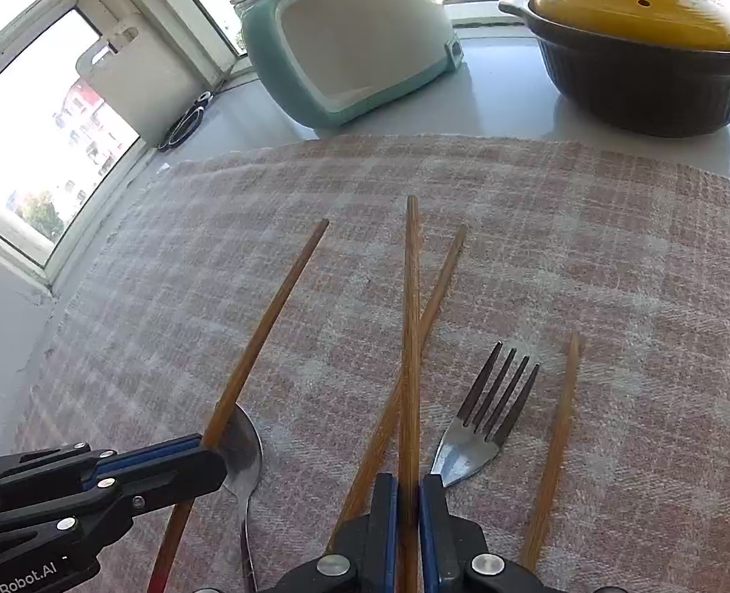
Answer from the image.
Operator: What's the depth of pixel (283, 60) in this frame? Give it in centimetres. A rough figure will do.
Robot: Its depth is about 26 cm.
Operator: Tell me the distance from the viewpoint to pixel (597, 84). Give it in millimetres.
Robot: About 199 mm from the camera.
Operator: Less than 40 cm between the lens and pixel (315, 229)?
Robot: yep
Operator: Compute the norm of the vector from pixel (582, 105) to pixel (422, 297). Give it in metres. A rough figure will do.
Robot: It comes to 0.18 m.
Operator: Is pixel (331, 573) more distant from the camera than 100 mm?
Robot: nope
